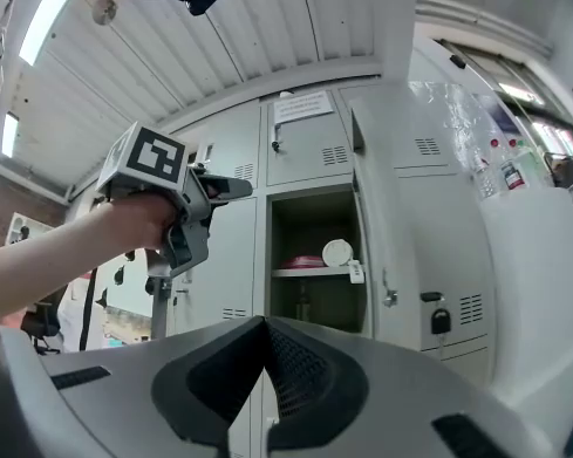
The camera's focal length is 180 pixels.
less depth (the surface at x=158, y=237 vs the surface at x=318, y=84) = surface at x=158, y=237
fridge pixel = No fridge in view.
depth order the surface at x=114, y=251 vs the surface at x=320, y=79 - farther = surface at x=320, y=79
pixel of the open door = x=372, y=219
